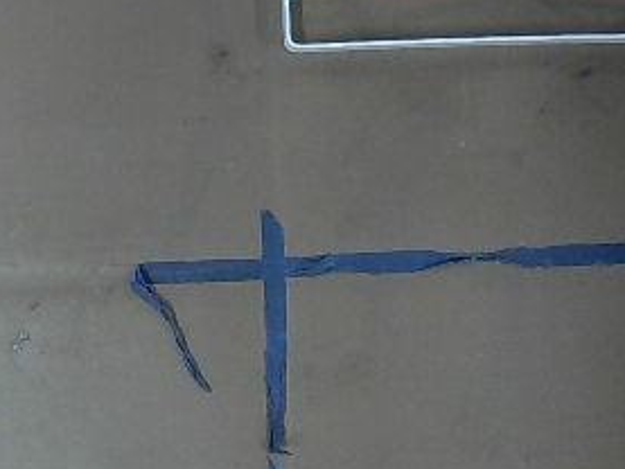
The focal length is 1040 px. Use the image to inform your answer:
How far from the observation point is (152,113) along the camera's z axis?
47.1 cm

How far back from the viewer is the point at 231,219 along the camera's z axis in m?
0.48

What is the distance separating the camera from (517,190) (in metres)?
0.49

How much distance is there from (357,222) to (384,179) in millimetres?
23

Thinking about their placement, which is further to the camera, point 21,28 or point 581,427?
point 581,427

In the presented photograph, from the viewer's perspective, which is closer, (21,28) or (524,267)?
(21,28)

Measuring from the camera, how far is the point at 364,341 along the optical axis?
48.5 cm

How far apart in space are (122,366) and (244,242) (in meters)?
0.08

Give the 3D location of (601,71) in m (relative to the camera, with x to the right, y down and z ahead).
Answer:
(0.129, -0.074, 0.493)

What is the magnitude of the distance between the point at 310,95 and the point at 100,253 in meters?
0.12

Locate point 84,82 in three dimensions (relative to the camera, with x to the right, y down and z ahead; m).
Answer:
(-0.103, -0.070, 0.467)

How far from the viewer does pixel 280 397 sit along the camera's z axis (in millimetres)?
482

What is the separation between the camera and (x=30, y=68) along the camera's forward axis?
46.4 centimetres

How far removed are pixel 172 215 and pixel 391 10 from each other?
0.447 ft

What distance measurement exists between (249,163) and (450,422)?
150mm

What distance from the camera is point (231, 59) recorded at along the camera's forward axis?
474 millimetres

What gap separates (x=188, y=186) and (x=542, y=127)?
163mm

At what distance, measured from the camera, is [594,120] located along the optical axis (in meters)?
0.49

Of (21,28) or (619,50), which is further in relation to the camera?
(619,50)

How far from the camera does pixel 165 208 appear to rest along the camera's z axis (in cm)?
47.3

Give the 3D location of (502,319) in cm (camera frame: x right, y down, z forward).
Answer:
(8.5, 3.8, 49.2)
